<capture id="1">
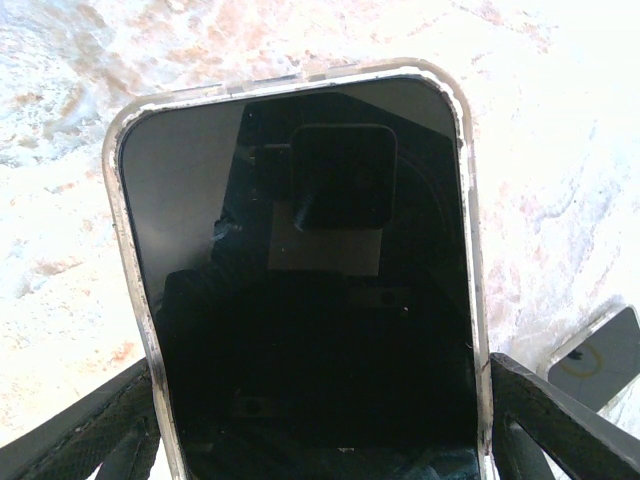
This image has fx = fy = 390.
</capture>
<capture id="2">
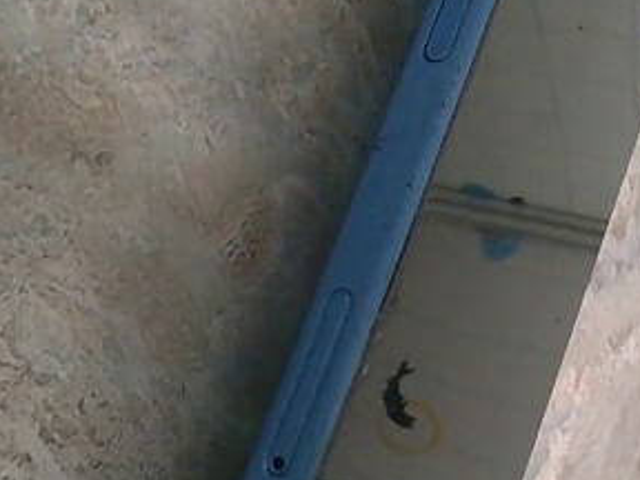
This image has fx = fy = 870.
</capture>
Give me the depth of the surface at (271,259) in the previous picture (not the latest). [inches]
Depth: 3.4 inches.

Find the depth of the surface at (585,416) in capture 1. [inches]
Somewhere near 2.5 inches.

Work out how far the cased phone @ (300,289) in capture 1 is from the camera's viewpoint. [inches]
Roughly 3.4 inches from the viewpoint.

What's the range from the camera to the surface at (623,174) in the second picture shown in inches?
It's roughly 6.7 inches from the lens.

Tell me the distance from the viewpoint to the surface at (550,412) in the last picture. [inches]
Looks like 6.7 inches.

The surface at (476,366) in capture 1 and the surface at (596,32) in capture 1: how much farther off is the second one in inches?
My estimate is 13.3 inches.

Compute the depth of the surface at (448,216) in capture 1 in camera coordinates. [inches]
3.5 inches from the camera.

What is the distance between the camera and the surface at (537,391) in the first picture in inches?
Depth: 2.8 inches.

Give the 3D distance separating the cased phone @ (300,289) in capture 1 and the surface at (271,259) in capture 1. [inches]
0.4 inches

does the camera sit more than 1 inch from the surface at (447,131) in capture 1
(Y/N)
Y

